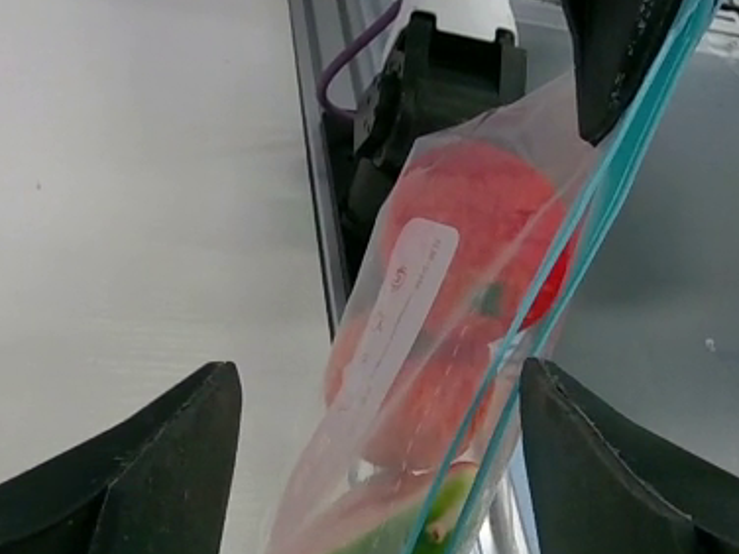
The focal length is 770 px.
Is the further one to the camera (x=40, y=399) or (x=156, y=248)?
(x=156, y=248)

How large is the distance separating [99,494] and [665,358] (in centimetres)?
48.8

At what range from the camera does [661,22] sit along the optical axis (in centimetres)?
16.3

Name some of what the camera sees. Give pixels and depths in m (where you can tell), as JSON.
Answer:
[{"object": "red ball", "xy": [488, 203], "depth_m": 0.200}, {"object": "bag", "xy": [411, 399]}]

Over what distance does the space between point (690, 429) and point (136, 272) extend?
1.164ft

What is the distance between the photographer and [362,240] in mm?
487

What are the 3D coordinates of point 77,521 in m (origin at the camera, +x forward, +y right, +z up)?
(0.075, -0.029, -0.024)

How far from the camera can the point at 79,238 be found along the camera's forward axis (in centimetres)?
44.3

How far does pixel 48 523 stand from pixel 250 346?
1.190 ft

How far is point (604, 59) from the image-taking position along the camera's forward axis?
0.567 feet

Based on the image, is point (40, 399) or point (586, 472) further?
point (40, 399)

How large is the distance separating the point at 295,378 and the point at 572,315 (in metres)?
0.20

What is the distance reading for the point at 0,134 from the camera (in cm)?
47.1

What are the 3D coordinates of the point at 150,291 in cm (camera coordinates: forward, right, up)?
(43.6, -12.4, -0.8)

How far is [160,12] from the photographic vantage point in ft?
1.91

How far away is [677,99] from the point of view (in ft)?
2.33

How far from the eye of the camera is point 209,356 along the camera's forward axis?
422 mm

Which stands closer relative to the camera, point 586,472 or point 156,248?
point 586,472
